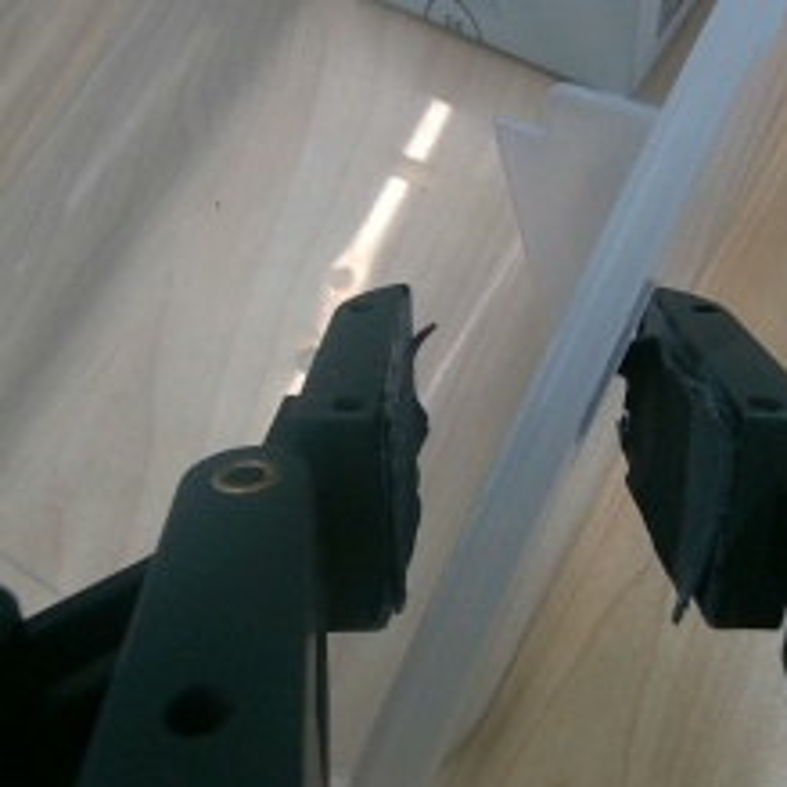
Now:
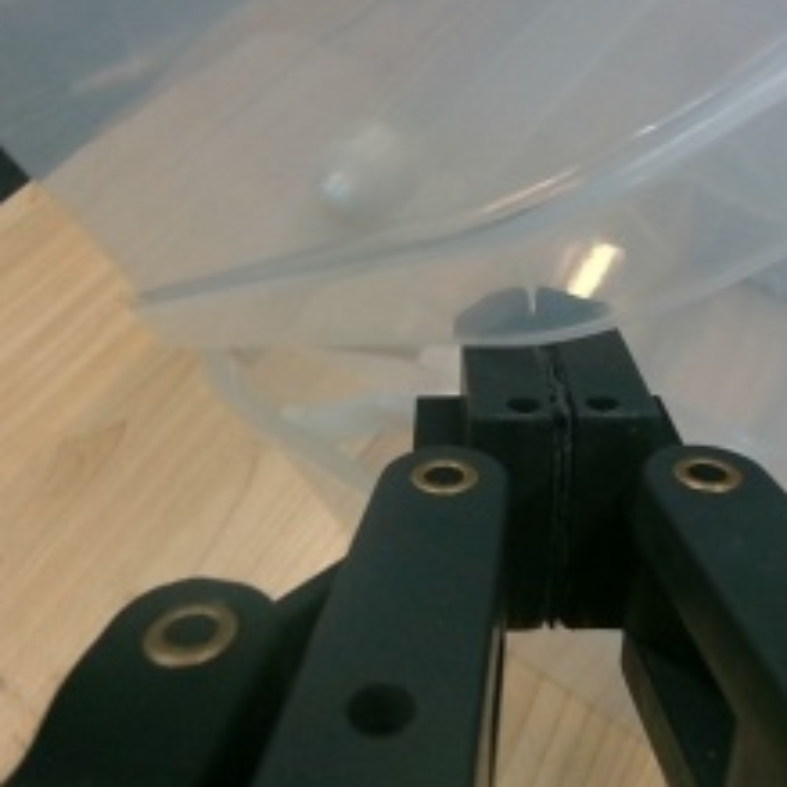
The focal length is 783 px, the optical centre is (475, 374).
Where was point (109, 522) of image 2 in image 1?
out of view
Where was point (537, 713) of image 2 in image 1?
hidden
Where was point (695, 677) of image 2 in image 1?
on the gripper
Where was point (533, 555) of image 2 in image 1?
on the gripper
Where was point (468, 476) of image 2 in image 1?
on the gripper
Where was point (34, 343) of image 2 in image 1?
out of view
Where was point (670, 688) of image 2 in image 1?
on the gripper
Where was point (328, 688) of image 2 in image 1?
on the gripper
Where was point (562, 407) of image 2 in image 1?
on the gripper
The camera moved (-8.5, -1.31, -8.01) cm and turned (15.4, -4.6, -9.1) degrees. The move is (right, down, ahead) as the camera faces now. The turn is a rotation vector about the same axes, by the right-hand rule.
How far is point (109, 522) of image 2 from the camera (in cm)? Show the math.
In image 1: out of view, so can't triangulate
Depth by eye ≈ 29.3 cm
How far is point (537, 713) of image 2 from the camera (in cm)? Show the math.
In image 1: hidden, so can't triangulate
Depth by eye ≈ 23.2 cm
